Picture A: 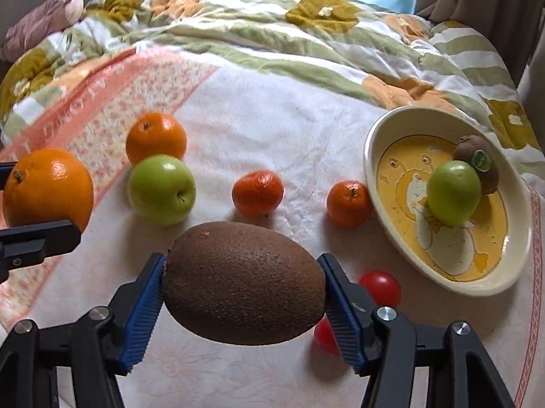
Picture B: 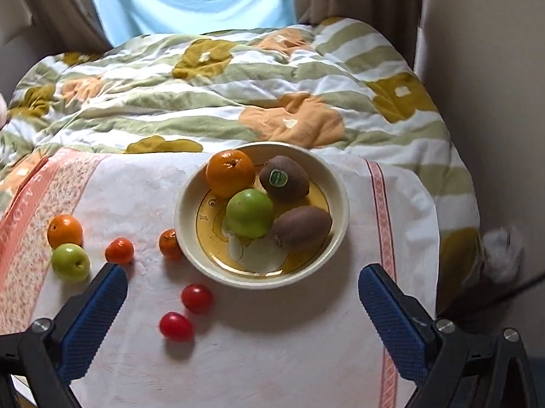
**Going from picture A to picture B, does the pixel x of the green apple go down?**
no

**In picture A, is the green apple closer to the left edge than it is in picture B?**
yes

